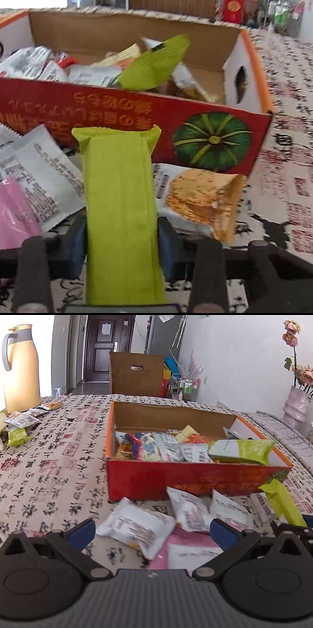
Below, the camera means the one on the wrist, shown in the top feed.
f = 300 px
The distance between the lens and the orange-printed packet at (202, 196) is 21.2 centimeters.
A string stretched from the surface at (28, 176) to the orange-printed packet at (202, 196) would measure 12.8 centimeters.
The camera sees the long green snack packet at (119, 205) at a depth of 13.3 centimeters.
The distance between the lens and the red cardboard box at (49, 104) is 22.2 centimeters.
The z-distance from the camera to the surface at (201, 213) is 20.0 centimeters.
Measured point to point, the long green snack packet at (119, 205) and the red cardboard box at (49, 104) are 12.8 centimeters apart.
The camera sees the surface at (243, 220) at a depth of 21.6 centimeters.
